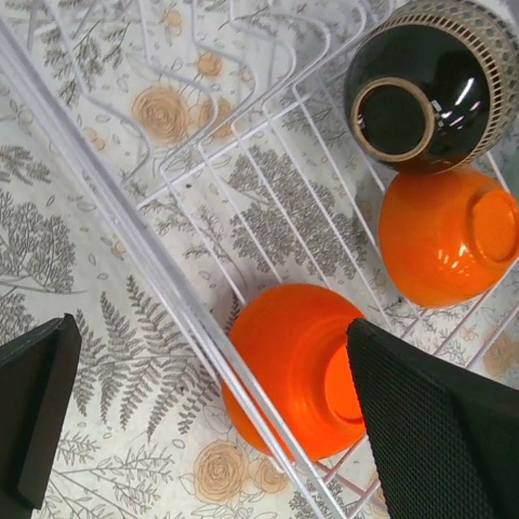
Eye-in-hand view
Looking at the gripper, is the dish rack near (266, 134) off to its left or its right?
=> That's right.
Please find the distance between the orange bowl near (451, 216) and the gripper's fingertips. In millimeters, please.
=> Close to 239 millimeters.
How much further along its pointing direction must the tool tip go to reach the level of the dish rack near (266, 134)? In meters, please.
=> The dish rack near (266, 134): 0.212 meters.
